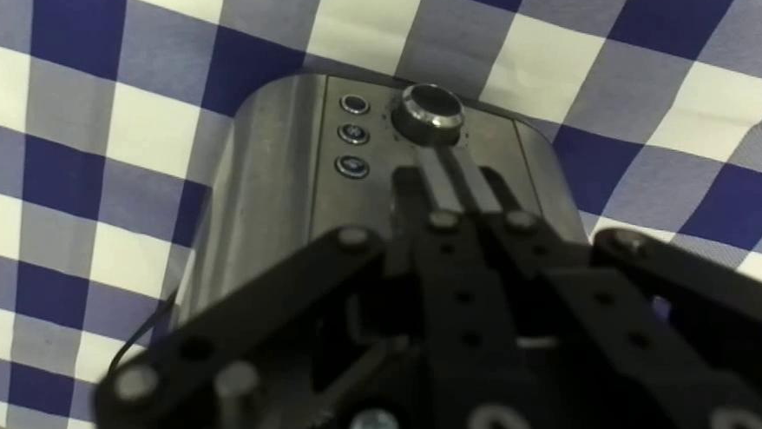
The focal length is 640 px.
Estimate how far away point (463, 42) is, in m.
0.277
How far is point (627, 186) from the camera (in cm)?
30.9
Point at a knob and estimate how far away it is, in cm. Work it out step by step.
Position in the image: (429, 115)
Opposite edges: (391, 115), (463, 115)
Span in the image = 463 - 391 = 72 px
True span: about 2.8 cm
Depth = focal length * true span / span in the image = 640 * 2.8 / 72 = 24.9 cm
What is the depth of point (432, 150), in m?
0.169
